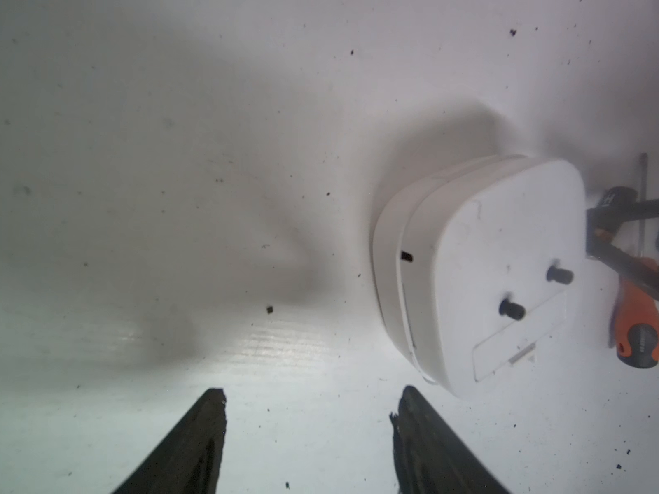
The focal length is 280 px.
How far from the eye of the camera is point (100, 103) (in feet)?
0.262

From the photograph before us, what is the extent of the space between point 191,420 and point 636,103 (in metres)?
0.300

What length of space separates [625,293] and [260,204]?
0.296m

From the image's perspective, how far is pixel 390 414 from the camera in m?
0.159

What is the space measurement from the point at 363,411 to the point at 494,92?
0.165 m

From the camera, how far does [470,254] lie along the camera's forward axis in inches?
4.05

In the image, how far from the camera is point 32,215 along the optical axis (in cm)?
7.9

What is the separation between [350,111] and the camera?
111 millimetres

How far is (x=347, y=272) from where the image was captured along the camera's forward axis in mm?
128

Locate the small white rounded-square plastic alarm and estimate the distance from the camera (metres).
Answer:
(479, 257), 0.105 metres

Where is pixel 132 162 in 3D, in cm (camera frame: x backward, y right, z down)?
(-8.6, -6.4, -2.6)

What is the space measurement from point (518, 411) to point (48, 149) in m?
0.291

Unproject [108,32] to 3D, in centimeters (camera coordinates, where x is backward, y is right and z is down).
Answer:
(-7.7, -6.6, -6.0)

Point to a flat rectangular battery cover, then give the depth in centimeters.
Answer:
(521, 337), 12.6 centimeters

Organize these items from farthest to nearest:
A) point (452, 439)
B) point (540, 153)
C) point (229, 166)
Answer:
1. point (540, 153)
2. point (229, 166)
3. point (452, 439)

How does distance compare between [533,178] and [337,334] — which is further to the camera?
[337,334]

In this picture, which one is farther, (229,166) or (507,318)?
(507,318)

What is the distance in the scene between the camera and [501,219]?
0.106 meters

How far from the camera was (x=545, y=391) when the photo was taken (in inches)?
8.59
